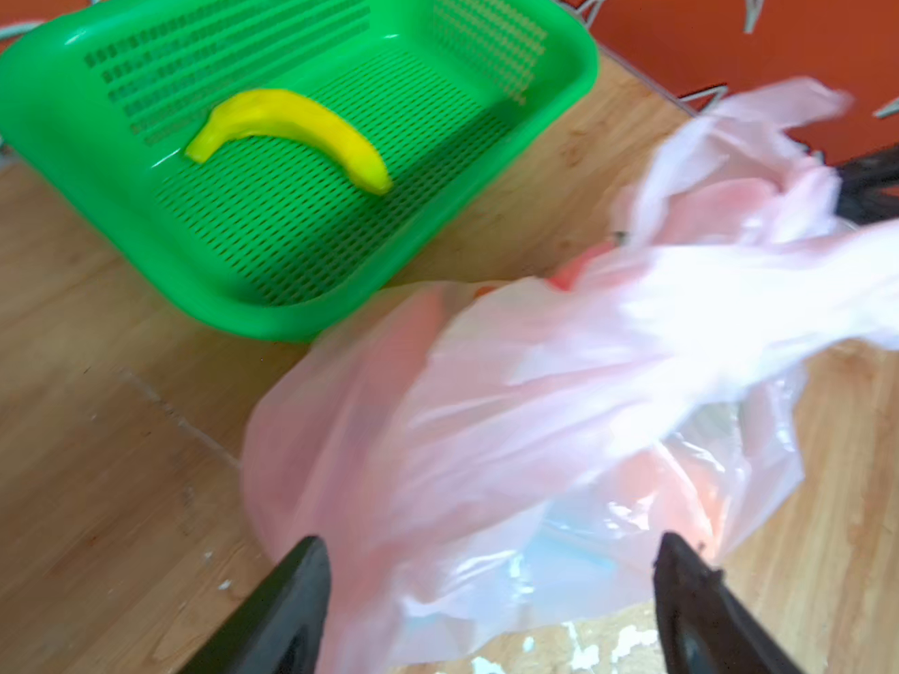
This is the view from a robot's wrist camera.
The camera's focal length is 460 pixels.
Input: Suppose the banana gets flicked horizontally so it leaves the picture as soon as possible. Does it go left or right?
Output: left
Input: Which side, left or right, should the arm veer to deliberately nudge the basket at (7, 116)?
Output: left
